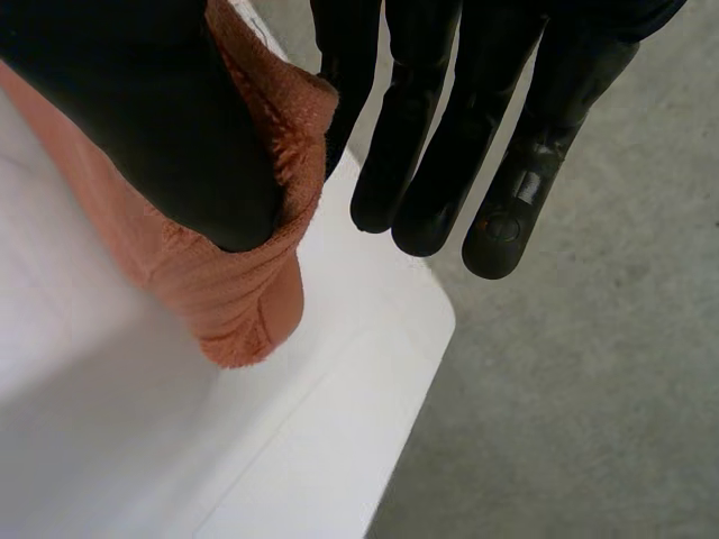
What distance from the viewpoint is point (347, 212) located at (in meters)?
0.64

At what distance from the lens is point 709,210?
1.895ft

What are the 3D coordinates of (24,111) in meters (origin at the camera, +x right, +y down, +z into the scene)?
(-0.249, -0.116, 0.329)

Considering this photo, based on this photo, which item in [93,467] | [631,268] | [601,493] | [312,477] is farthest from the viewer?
[601,493]

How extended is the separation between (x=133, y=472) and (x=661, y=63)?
0.70 meters

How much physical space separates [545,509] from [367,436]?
62.0 cm

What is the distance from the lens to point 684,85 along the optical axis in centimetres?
54.3

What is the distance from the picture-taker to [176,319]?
1.159 ft

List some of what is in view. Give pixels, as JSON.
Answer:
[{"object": "orange towel", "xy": [240, 303]}]

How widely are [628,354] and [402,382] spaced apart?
15.57 inches

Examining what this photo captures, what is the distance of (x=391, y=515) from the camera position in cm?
105.9

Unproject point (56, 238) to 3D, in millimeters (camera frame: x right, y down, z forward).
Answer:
(-212, -19, 312)

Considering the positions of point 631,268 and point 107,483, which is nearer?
point 107,483

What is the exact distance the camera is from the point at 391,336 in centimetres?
57.8

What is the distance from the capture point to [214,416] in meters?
0.34

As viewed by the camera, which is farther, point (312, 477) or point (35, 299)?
point (312, 477)

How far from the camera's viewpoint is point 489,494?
908 millimetres

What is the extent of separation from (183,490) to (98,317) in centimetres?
13.4
